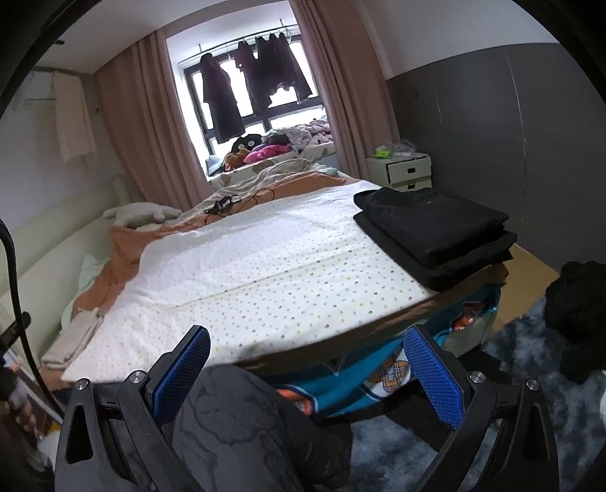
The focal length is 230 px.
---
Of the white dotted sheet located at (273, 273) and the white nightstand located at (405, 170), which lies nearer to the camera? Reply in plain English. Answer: The white dotted sheet is in front.
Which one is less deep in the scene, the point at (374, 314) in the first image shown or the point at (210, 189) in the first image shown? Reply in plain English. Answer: The point at (374, 314) in the first image shown, I think.
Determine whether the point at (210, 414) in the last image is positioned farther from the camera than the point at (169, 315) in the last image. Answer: No.
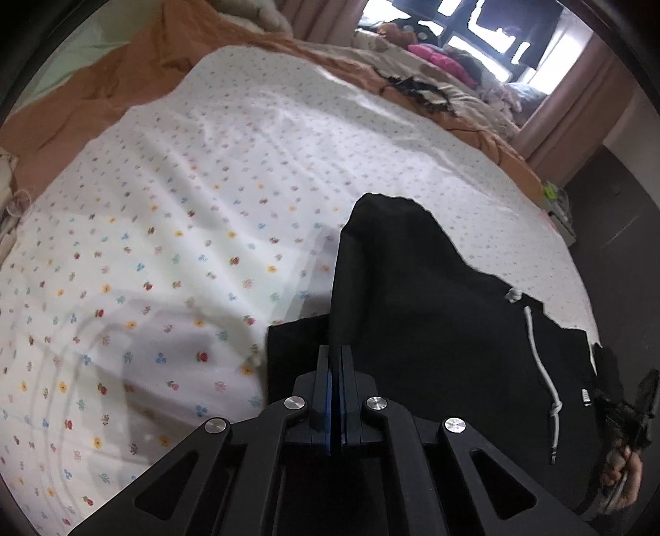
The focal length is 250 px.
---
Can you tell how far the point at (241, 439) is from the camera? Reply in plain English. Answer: Somewhere near 63 mm.
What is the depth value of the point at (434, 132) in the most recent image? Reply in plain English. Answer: Estimated at 491 mm.
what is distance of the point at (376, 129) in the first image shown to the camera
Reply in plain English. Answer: Around 1733 mm.
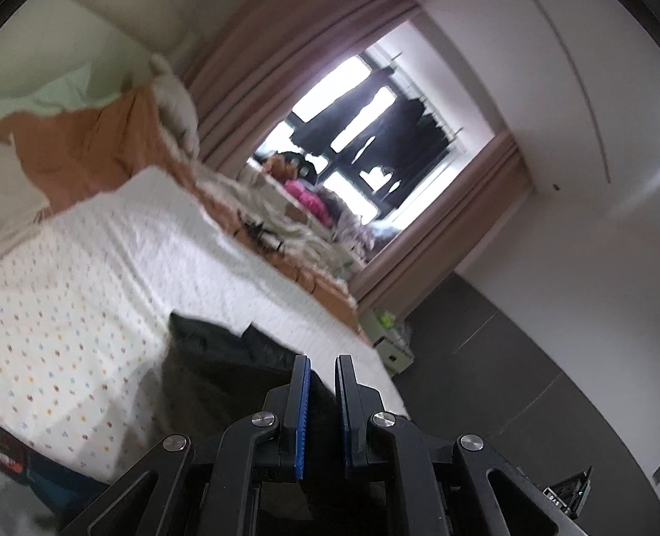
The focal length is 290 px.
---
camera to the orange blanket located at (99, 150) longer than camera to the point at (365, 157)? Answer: No.
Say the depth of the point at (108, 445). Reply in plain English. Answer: Roughly 212 mm from the viewpoint.
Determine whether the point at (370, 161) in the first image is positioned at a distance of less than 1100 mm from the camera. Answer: No.
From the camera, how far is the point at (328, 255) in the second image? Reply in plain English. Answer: 223 mm from the camera.
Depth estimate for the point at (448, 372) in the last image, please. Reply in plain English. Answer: 1823 mm or so.
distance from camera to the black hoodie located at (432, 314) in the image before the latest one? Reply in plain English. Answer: I'd say 181 mm.
